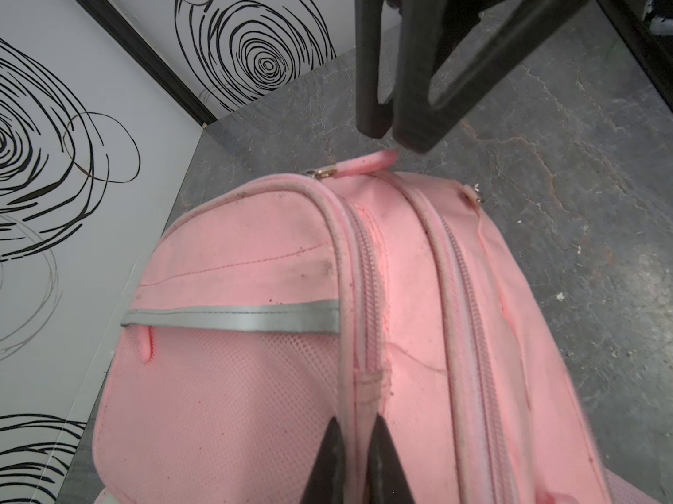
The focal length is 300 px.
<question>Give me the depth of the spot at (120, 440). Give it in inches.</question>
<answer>The spot at (120, 440) is at a depth of 7.4 in.</answer>
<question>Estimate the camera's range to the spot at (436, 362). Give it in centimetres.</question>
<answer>From the viewpoint of this photo, the spot at (436, 362) is 9.8 cm away.</answer>
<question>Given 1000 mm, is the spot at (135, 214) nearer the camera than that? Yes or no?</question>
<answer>Yes</answer>
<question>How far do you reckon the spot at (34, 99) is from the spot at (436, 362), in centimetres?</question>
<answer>The straight-line distance between the spot at (34, 99) and the spot at (436, 362) is 69.5 cm.</answer>
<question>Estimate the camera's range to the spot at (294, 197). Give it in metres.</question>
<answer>The spot at (294, 197) sits 0.129 m from the camera.</answer>
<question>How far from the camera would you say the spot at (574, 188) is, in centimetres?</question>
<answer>The depth of the spot at (574, 188) is 24.5 cm.</answer>
